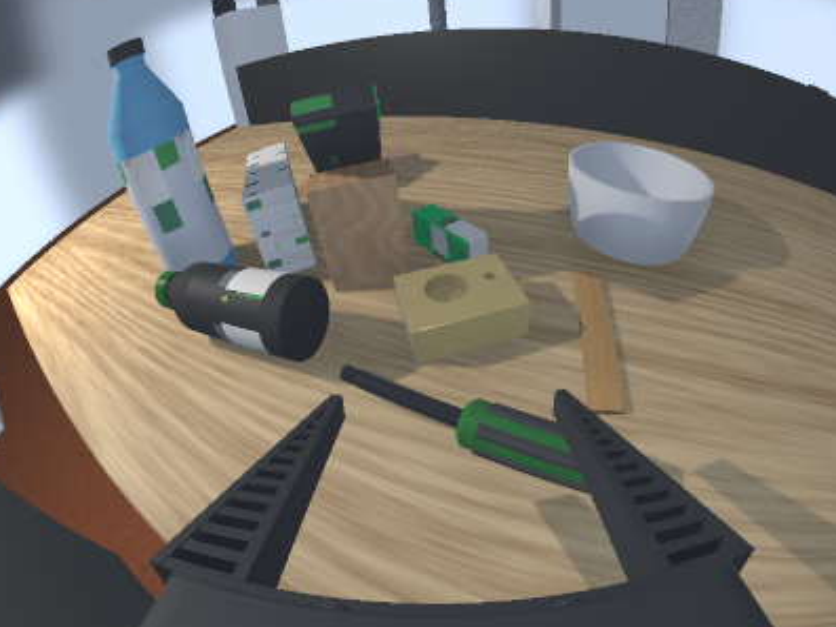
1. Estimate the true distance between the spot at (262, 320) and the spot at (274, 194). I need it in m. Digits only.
0.106
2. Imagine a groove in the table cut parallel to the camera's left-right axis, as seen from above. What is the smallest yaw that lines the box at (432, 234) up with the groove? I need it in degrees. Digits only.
55
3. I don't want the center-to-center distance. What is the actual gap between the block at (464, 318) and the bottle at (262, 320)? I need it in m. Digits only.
0.042
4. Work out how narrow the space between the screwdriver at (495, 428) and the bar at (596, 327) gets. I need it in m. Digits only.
0.022
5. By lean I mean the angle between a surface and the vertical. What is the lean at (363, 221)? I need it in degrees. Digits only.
0
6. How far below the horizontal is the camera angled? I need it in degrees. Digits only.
42
